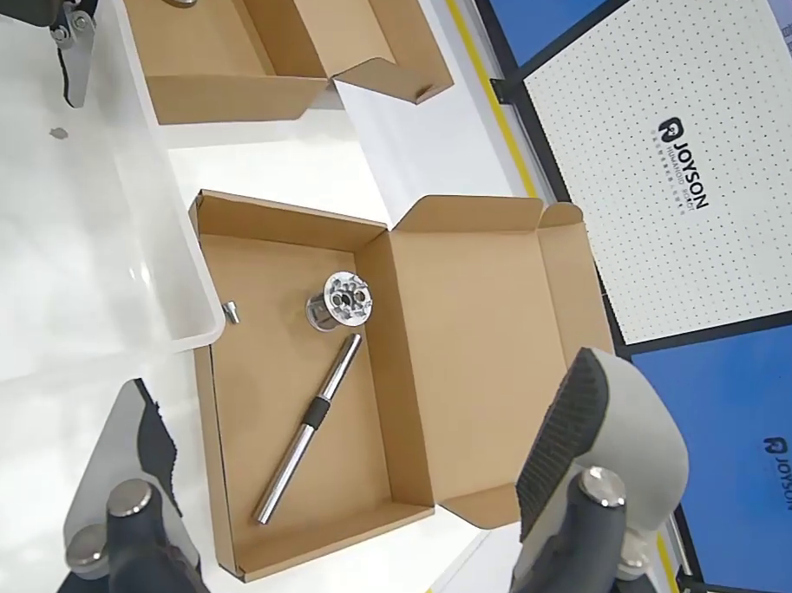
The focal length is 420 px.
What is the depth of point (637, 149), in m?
1.72
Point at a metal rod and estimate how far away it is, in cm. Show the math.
Pixel: (317, 411)
Edges: (258, 521), (358, 333)
Size in pixels = √((358 − 258)² + (521 − 333)²) = 213 px
Actual size ≈ 21.1 cm
Depth = focal length × actual size / size in pixels = 420 × 21.1 / 213 = 41.6 cm
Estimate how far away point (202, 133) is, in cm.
42.4
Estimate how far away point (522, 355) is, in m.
0.50
